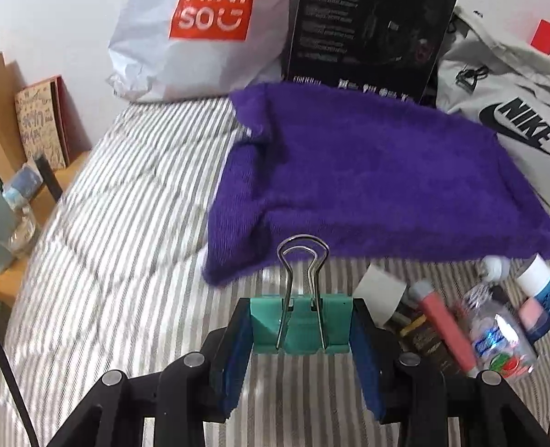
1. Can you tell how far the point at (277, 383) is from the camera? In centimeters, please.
Approximately 14cm
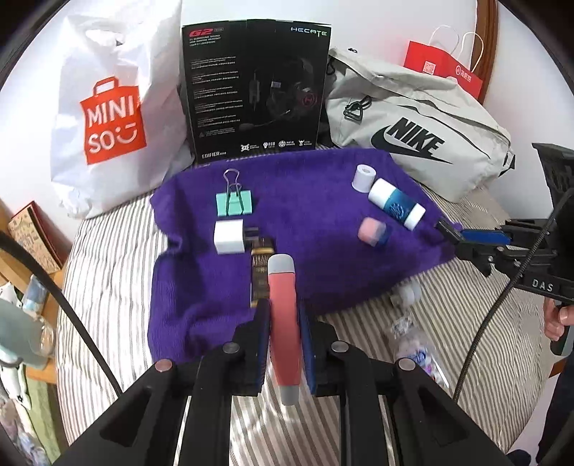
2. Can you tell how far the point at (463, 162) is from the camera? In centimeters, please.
Approximately 25cm
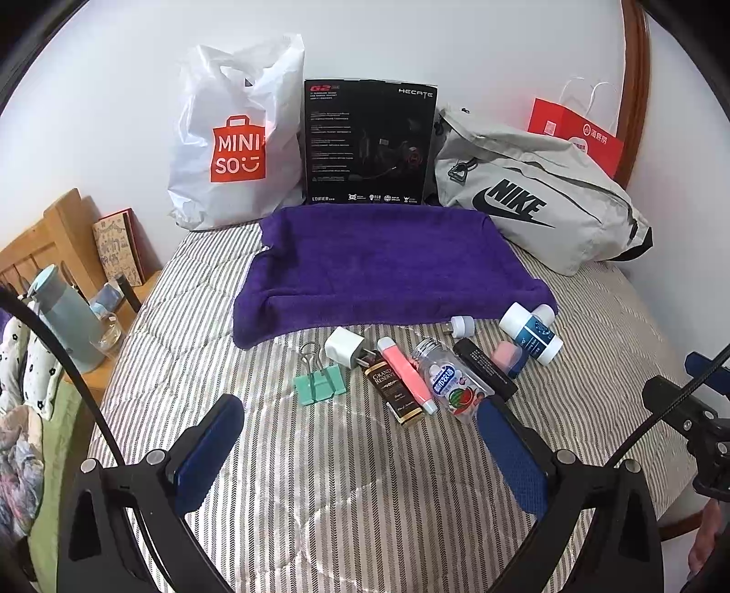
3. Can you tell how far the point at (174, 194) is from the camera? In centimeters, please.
Approximately 37cm
